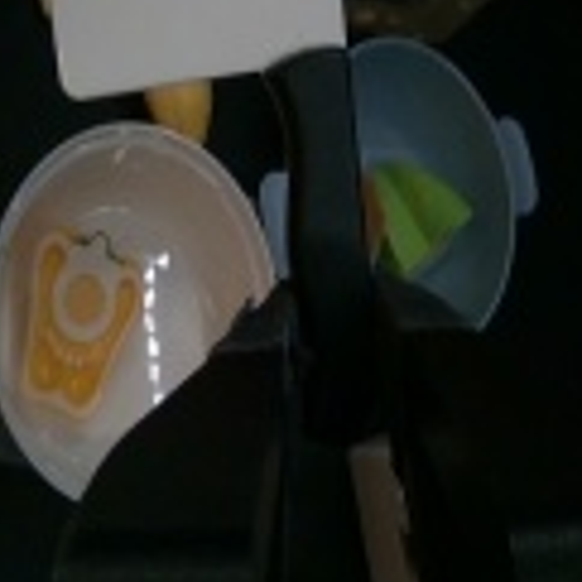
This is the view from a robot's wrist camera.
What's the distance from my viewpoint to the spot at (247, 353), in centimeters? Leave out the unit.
11.1
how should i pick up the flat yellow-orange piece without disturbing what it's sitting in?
grip it gently by its edges and lift it straight up until it clears the rim.
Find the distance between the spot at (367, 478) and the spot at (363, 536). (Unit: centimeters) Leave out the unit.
2.8
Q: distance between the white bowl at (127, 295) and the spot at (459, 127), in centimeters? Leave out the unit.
18.9
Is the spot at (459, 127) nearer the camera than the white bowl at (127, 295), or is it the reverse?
white bowl
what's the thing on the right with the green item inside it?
it's a blue-grey bowl with small tabs sticking out from its sides.
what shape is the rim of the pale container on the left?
it's round, though it looks like an oval from this angle.
